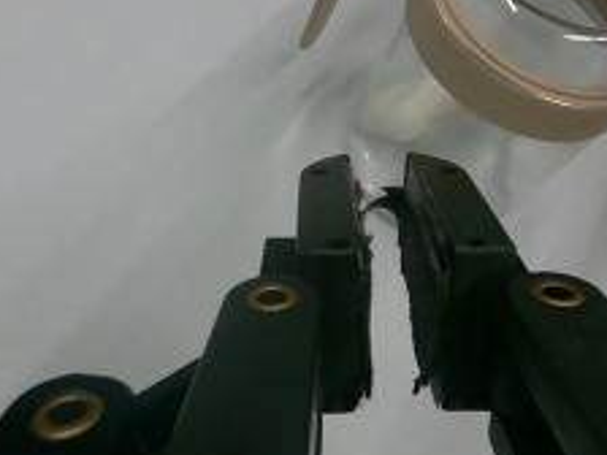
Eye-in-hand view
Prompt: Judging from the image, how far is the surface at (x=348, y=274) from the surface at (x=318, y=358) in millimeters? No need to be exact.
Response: around 18 millimeters

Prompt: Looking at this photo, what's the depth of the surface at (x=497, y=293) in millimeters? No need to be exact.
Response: around 81 millimeters

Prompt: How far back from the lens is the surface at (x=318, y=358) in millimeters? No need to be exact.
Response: around 68 millimeters

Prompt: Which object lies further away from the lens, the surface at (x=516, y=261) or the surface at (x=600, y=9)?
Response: the surface at (x=600, y=9)

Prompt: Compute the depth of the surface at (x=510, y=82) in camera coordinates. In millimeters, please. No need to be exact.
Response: around 156 millimeters

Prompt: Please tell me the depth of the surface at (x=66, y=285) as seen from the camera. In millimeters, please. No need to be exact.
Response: around 201 millimeters

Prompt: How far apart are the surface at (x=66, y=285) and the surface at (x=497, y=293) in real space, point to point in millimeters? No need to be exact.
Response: around 160 millimeters

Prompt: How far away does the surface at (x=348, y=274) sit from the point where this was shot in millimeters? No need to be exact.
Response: around 84 millimeters

